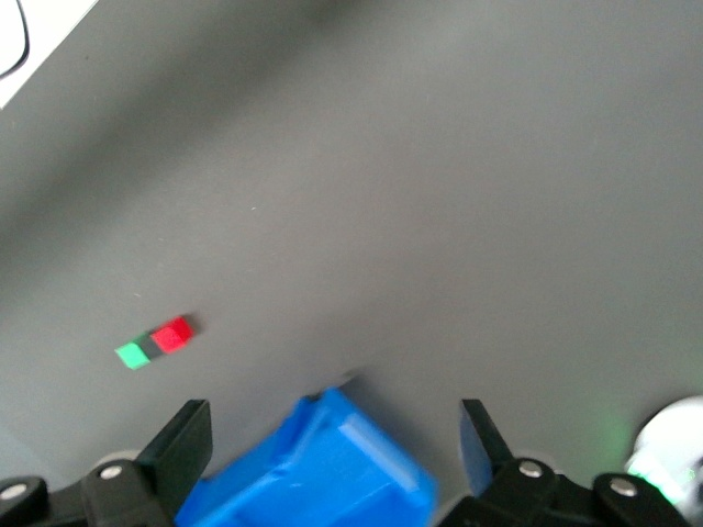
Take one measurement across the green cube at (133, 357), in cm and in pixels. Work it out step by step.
Real size ≈ 4.2 cm
Edges: (125, 345), (141, 367)
Apparent size = √((141 - 125)² + (367 - 345)²) = 27 px
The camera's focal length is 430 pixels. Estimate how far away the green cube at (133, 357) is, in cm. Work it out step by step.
Depth = focal length · real size / apparent size = 430 · 4.2 / 27 = 66.9 cm
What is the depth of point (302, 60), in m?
0.52
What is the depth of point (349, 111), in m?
0.54
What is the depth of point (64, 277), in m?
0.63
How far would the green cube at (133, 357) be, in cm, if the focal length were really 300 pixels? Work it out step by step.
Depth = focal length · real size / apparent size = 300 · 4.2 / 27 = 46.7 cm
